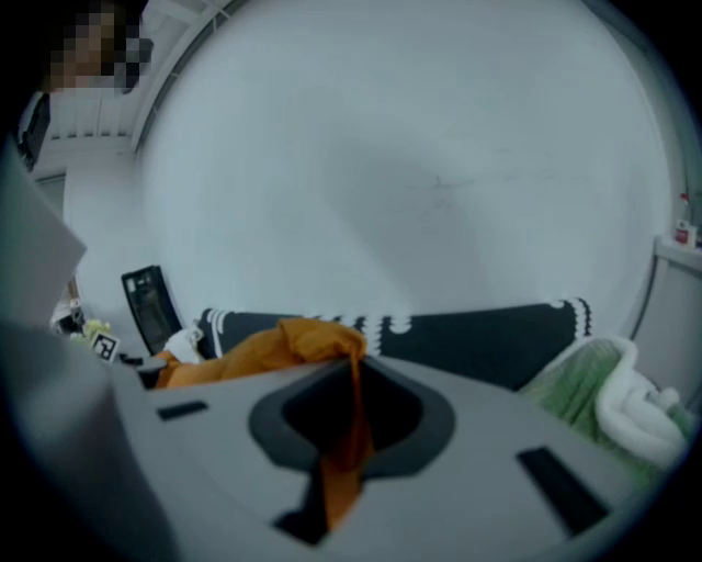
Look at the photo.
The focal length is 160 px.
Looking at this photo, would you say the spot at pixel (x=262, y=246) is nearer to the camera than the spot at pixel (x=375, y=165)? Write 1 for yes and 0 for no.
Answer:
0
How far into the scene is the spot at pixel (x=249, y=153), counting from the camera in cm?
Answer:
~41.6 cm
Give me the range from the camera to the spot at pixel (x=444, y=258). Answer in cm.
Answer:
~33.8 cm
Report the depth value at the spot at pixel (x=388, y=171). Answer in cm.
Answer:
~32.3 cm
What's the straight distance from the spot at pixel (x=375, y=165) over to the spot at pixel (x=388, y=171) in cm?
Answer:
~3.4 cm
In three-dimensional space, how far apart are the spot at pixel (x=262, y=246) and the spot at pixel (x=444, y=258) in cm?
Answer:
~52.4 cm
